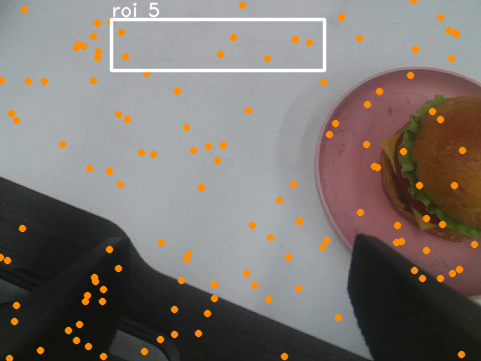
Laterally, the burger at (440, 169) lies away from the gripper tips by 15 cm to the right.
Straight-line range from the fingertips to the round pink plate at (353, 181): 25 cm.
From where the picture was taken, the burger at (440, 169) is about 27 cm away.
